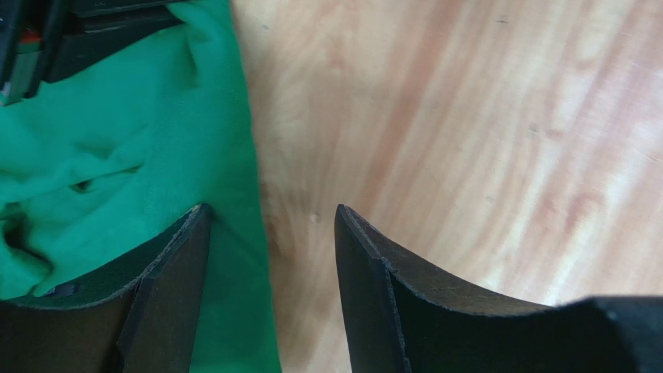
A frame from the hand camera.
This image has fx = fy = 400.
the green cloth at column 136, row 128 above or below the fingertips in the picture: above
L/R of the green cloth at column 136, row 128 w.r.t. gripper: left
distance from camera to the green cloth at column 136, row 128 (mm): 211
